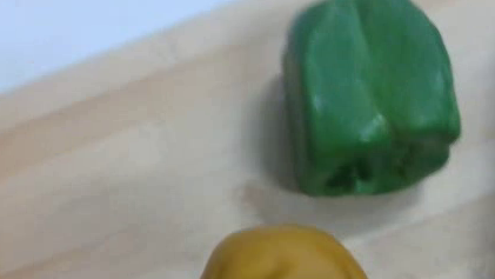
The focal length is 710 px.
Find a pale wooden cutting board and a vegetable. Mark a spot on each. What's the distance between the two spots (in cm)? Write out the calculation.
Pale wooden cutting board: at (104, 174), depth ~ 34.9 cm
Vegetable: at (375, 121), depth ~ 28.2 cm
Difference in the image plane ~ 11.4 cm
Depth difference = 34.9 - 28.2 = 6.7 cm
Distance = sqrt(difference in the image plane**2 + depth difference**2) = sqrt(11.4**2 + 6.7**2) = 13.2 cm
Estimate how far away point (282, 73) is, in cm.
33.4
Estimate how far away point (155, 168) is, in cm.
34.8
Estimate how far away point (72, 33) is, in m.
0.377
